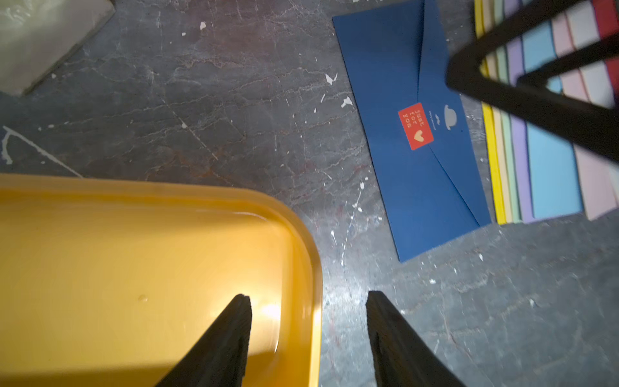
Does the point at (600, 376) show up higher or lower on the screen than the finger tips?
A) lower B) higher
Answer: A)
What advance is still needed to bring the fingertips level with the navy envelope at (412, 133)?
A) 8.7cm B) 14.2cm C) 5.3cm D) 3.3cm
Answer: B)
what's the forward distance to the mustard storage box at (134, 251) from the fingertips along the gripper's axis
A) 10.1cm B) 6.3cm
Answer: B)
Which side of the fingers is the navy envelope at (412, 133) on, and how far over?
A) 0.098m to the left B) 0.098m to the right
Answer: B)
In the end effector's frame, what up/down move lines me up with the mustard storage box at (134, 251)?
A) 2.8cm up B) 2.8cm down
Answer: B)
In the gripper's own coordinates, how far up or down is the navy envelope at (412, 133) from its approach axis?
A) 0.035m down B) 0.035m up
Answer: B)
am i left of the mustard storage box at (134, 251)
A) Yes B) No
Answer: B)
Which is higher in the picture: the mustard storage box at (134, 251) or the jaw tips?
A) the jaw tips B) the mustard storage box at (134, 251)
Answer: B)
